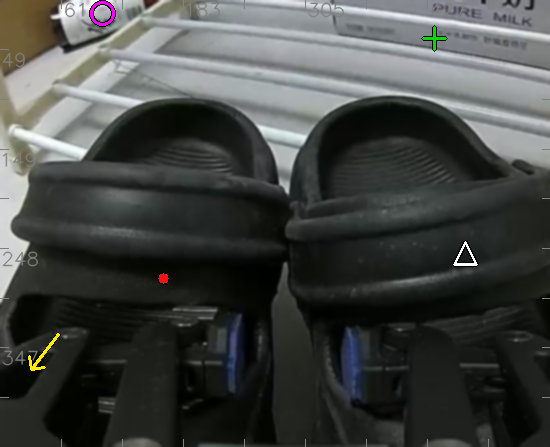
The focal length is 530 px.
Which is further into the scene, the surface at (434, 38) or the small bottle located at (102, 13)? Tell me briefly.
The small bottle located at (102, 13) is the farther one.
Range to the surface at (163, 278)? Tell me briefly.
It's about 11.6 centimeters away.
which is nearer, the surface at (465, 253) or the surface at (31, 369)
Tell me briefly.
The nearer one is the surface at (31, 369).
